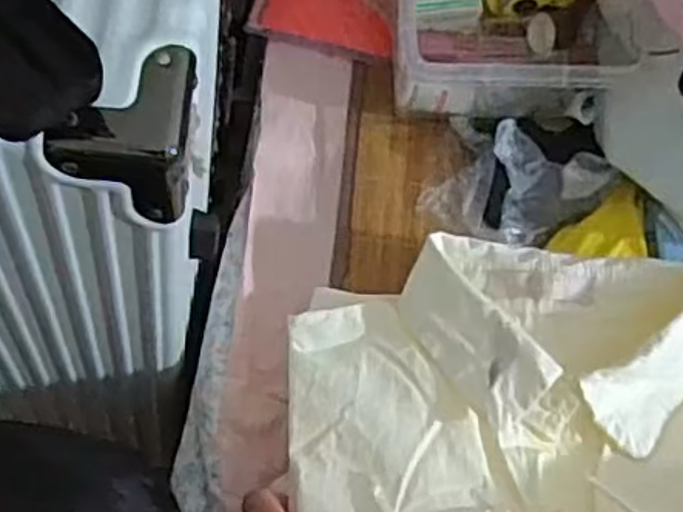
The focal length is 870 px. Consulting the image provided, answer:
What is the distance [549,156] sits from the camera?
65.5cm

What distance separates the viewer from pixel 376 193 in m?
0.643

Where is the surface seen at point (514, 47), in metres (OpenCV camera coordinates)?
(0.118, -0.144, 0.638)

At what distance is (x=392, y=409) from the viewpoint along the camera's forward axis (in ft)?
1.715

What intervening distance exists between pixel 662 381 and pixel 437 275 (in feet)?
0.476

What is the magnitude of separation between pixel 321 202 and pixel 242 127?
9.6 cm

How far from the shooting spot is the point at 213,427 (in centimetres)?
56.3

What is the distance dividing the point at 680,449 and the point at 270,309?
0.266 metres

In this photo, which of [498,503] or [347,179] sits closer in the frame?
[498,503]

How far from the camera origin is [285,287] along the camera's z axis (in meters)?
0.611

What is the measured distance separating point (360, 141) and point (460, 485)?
0.275 m

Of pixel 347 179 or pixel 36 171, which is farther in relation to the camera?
pixel 347 179

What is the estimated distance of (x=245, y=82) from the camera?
0.687 metres

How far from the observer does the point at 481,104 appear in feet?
2.148

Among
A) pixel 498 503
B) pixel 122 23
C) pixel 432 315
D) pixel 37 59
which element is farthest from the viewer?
pixel 432 315

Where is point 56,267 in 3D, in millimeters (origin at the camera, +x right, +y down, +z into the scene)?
(-150, 6, 444)

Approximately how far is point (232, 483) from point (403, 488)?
0.119 m

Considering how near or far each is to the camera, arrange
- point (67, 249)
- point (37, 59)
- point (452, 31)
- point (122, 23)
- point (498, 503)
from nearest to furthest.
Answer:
point (37, 59) < point (122, 23) < point (67, 249) < point (498, 503) < point (452, 31)

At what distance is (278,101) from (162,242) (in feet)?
0.920

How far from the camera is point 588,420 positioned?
533 millimetres

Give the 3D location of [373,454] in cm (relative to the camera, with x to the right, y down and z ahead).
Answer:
(1.9, 11.6, 50.9)

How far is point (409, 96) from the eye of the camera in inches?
25.01

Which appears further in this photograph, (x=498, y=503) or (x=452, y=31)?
(x=452, y=31)
